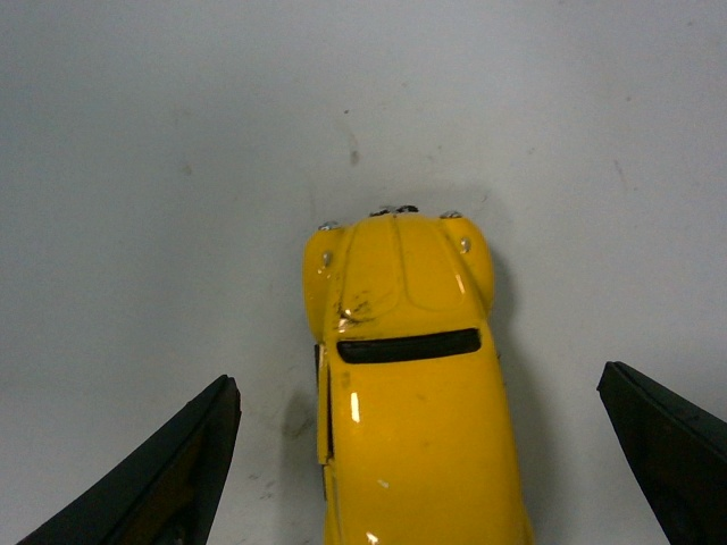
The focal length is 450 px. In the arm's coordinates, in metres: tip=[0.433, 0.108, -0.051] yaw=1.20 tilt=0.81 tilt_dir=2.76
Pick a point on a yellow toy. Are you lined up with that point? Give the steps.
Yellow toy: at (417, 457)
Where the gripper would land if it went straight down: (399, 379)
Gap right in the image ≈ 0.002 m
Gap up in the image ≈ -0.015 m
Image right, in the arm's axes = (cos(yaw), sin(yaw)) = (cos(1.20), sin(1.20)) = (0.362, 0.932)
Image up, in the arm's axes = (-sin(yaw), cos(yaw)) = (-0.932, 0.362)
Move = gap right · image right + gap up · image up = 0.002 · (0.362, 0.932) + (-0.015) · (-0.932, 0.362) = (0.015, -0.004) m
Target = tip + move = (0.433, 0.108) + (0.015, -0.004) = (0.448, 0.104) m
Length of the move = √(0.015² + (-0.004)²) = 0.016 m
Lined up (within 0.02 m)? 0.016 < 0.02, so yes
